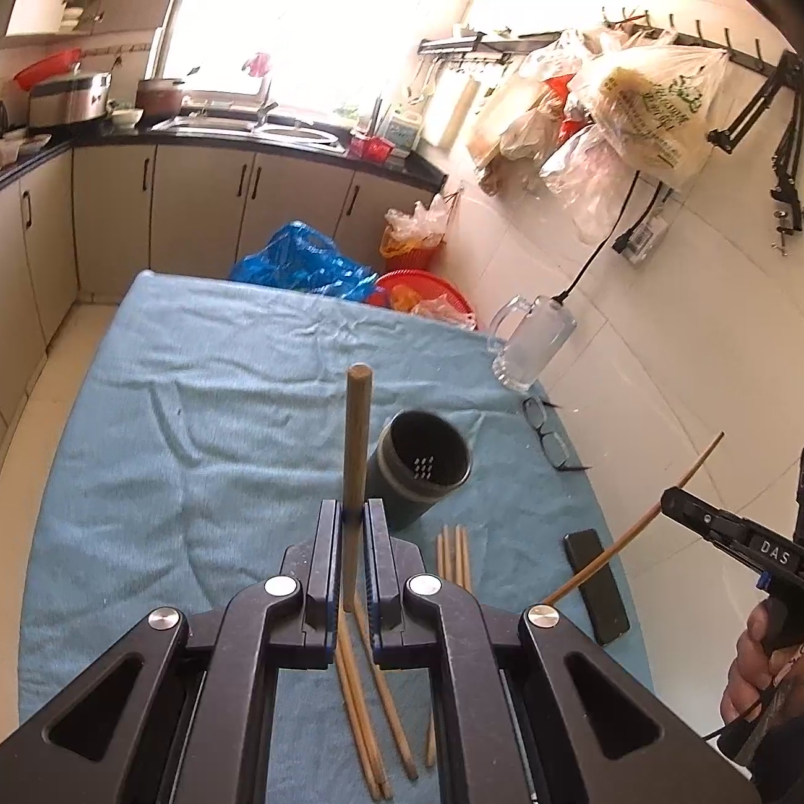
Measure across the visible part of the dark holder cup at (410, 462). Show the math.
Actual span ≈ 7.5 cm
Endpoints: (384, 428), (439, 500)
Span in pixels = √((439 - 384)² + (500 - 428)²) = 91 px
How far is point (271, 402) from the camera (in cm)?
41.8
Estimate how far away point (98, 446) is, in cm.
30.9
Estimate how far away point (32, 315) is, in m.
0.94
